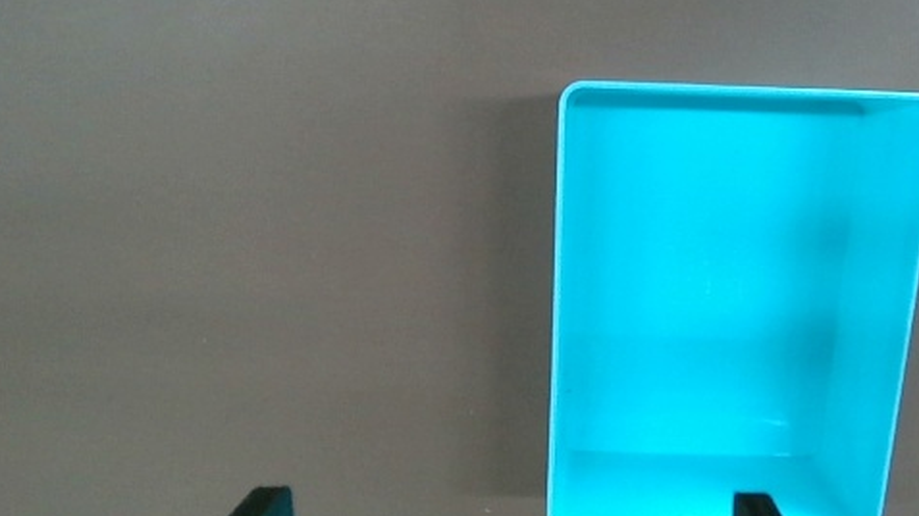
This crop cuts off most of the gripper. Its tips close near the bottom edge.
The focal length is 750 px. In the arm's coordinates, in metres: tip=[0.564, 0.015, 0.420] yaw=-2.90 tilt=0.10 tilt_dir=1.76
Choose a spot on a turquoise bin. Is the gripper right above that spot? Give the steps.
Turquoise bin: at (742, 226)
Going straight down, the gripper lands at: (552, 199)
Offset right in the picture: about 0.148 m
Offset up in the picture: about -0.023 m
Picture right, in the arm's axes = (cos(yaw), sin(yaw)) = (cos(-2.90), sin(-2.90)) = (-0.971, -0.239)
Picture up, in the arm's axes = (-sin(yaw), cos(yaw)) = (0.239, -0.971)
Move = offset right * picture right + offset up * picture up = 0.148 * (-0.971, -0.239) + (-0.023) * (0.239, -0.971) = (-0.149, -0.013) m
New position = tip + move = (0.564, 0.015) + (-0.149, -0.013) = (0.415, 0.002) m
Distance to move = sqrt((-0.149)^2 + (-0.013)^2) = 0.150 m
Lined up (within 0.02 m)? 0.150 >= 0.02, so no
